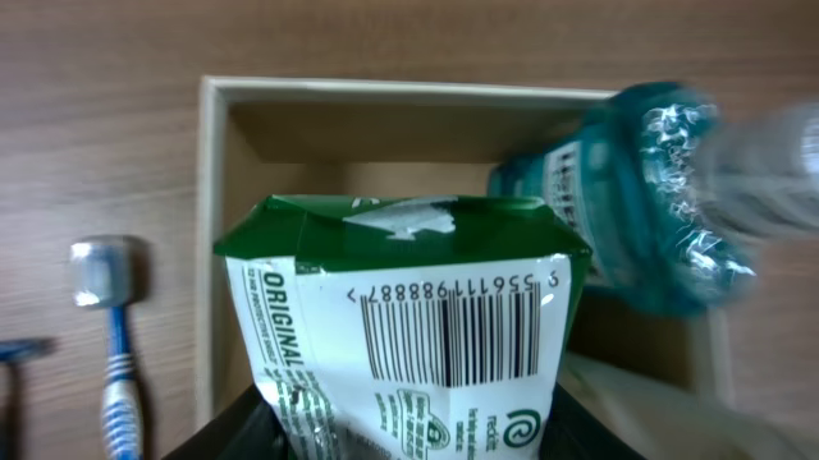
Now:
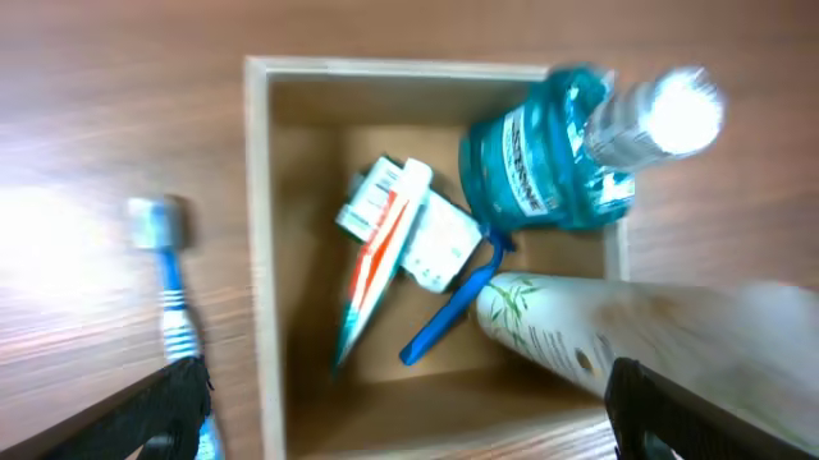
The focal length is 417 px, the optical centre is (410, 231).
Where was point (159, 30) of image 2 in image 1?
[132, 40]
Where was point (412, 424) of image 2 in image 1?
out of view
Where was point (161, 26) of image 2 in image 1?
[135, 36]
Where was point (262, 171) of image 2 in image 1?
[204, 219]
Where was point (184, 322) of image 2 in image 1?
[126, 398]
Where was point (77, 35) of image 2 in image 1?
[34, 44]
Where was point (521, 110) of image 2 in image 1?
[576, 141]
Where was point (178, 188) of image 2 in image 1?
[137, 228]
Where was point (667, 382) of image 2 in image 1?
on the gripper
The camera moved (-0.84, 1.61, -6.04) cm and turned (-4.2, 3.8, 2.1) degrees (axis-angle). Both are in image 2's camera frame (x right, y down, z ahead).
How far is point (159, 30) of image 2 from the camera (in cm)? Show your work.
Match in image 1: (132, 40)
Lens distortion: small
Corrected for the turn = (132, 40) rotated by (4.2, -3.8, -2.1) degrees = (70, 3)
Parallax in x = 70 − 159 = -89 px
Pixels from centre = 70 − 410 = -340 px
Depth = (focal length × move right − pixels from centre × move ahead) / parallax = (417 × (-0.84) − (-340) × (-6.04)) / (-89) = (-350.28 − 2053.6) / (-89) = -2403.88 / (-89) = 27.0 cm
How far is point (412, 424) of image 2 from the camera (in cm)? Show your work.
Match in image 1: out of view, so can't triangulate
Estimated depth ≈ 21.9 cm
